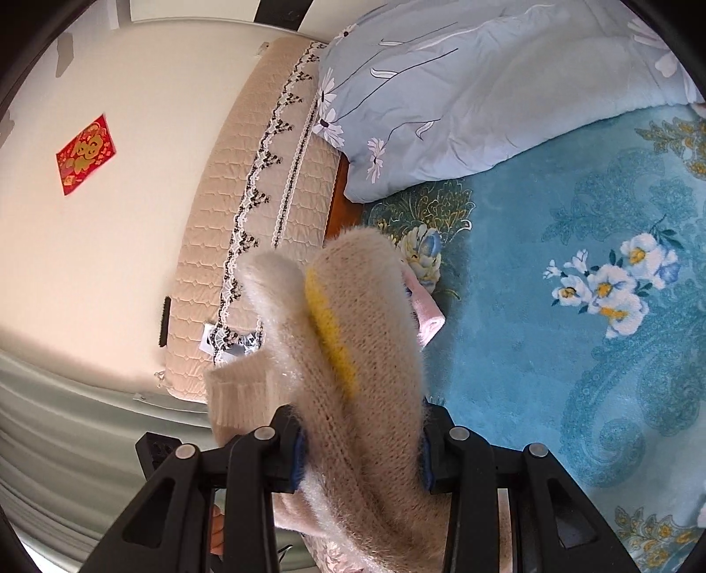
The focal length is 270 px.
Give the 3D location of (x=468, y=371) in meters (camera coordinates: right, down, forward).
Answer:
(0.214, 0.118, 0.485)

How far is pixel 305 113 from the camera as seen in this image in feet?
2.854

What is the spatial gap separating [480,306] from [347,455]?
0.475m

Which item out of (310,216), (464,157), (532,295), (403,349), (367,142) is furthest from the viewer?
(310,216)

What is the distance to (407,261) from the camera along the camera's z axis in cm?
71.9

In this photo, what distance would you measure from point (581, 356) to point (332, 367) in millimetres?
391

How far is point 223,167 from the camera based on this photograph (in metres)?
0.830

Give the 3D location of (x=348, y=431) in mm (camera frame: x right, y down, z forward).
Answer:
(-3, 40, 83)

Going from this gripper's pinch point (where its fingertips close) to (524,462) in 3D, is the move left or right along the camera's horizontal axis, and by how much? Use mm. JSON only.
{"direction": "right", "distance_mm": 49}

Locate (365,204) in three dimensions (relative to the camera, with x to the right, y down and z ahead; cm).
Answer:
(2.7, -40.4, 98.0)

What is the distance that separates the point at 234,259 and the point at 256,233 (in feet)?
0.386

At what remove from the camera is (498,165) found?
0.466 m

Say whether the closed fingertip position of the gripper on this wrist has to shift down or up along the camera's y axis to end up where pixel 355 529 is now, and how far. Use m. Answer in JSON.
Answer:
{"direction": "down", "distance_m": 0.040}

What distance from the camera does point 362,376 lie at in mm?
86

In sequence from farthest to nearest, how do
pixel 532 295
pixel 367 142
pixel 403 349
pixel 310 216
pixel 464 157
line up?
pixel 310 216 → pixel 367 142 → pixel 464 157 → pixel 532 295 → pixel 403 349

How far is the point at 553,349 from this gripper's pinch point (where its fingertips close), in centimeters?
36.6

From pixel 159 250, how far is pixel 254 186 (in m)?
0.459

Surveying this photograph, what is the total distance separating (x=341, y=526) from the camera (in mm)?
73

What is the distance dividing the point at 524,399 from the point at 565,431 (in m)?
0.095

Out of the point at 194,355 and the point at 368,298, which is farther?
the point at 194,355

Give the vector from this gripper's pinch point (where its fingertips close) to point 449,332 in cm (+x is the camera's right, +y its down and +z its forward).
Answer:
(19.3, 1.0, 41.8)

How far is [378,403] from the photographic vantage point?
84mm

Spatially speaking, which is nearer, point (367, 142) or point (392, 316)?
point (392, 316)

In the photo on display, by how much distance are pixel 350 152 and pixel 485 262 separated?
691 mm

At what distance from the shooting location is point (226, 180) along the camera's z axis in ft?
2.733

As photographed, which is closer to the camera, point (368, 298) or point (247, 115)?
point (368, 298)

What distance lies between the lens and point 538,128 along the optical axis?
343 mm
